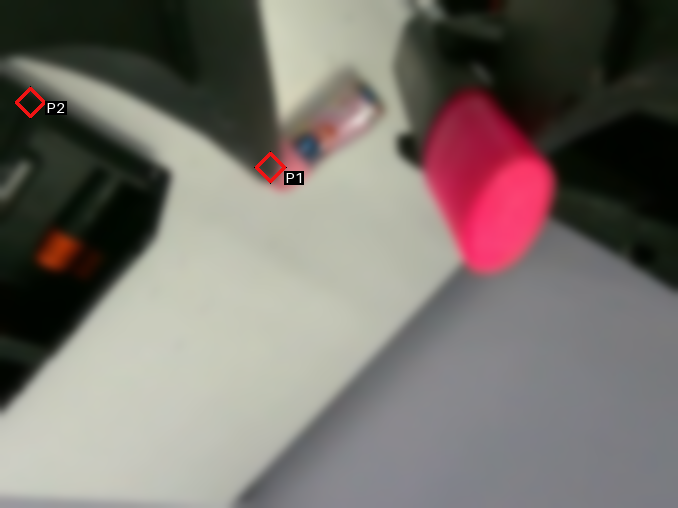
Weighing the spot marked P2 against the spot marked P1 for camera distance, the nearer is the spot marked P1.
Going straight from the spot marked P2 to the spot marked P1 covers thirteen inches.
